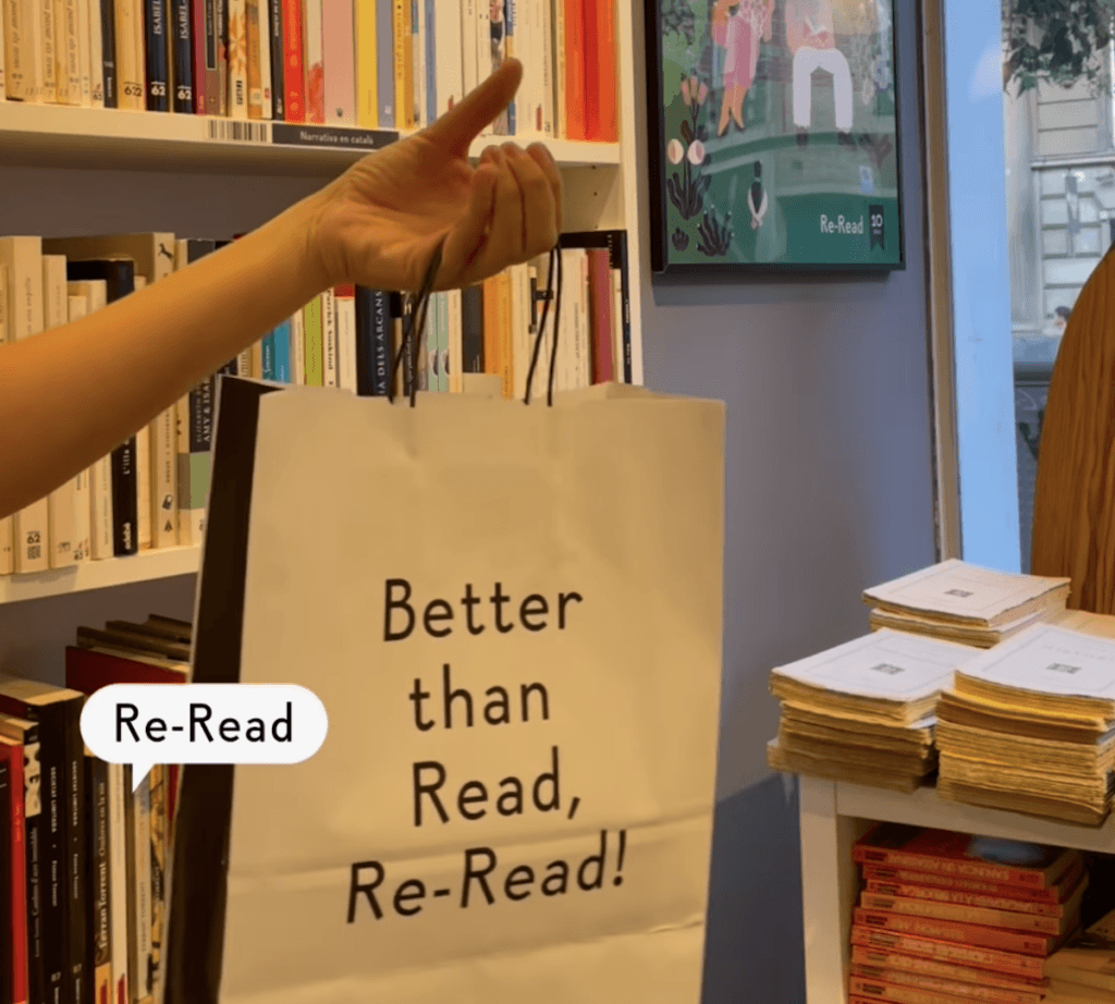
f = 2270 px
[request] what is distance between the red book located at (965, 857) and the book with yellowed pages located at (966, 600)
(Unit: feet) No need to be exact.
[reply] 1 ft
